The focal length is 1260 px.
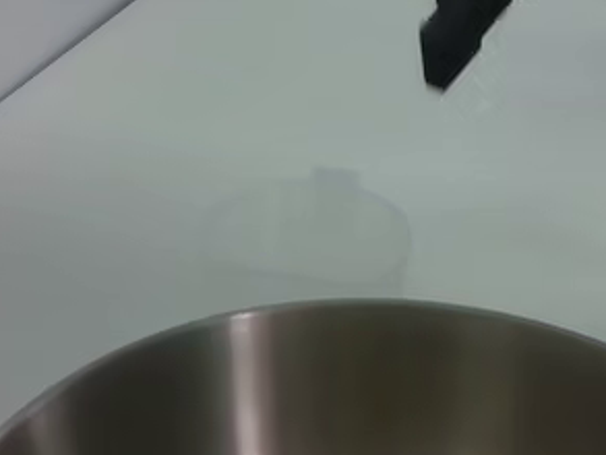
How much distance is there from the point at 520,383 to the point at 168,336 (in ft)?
0.34

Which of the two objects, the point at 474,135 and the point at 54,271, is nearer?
the point at 54,271

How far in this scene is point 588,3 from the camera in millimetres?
781

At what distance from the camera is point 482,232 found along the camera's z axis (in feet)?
1.84

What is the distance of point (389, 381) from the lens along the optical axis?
375 mm

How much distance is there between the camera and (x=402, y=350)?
0.37 m

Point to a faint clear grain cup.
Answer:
(309, 232)

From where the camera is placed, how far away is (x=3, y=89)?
665 mm

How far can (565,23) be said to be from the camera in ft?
2.47

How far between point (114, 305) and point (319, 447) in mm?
162

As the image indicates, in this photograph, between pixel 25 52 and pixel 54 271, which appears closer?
pixel 54 271

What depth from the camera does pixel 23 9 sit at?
66.9cm

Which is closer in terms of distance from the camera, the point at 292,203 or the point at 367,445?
the point at 367,445

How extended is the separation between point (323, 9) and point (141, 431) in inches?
18.38

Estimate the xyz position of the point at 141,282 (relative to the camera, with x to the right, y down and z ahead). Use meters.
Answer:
(-0.068, 0.023, 0.526)

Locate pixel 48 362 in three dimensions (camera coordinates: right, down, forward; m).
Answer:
(-0.098, 0.052, 0.479)

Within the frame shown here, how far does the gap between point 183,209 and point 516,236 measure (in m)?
0.15

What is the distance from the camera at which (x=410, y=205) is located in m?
0.58
